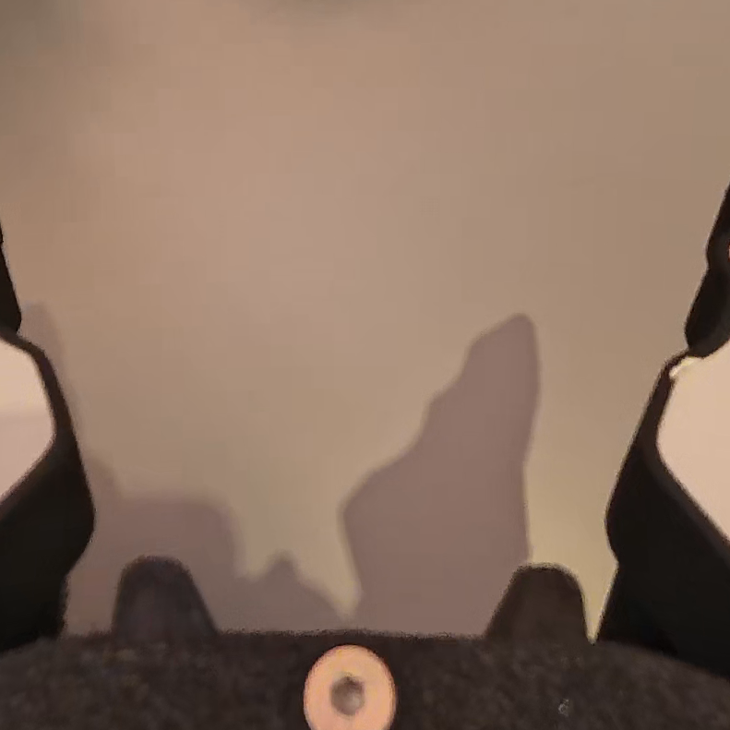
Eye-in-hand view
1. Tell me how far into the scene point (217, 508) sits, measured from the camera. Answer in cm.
about 21.2cm
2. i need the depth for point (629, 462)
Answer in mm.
about 80mm
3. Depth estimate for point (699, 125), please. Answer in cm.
about 24.5cm
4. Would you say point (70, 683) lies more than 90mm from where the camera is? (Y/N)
N
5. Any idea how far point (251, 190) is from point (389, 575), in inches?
about 4.7in
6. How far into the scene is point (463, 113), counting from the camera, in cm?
about 24.5cm
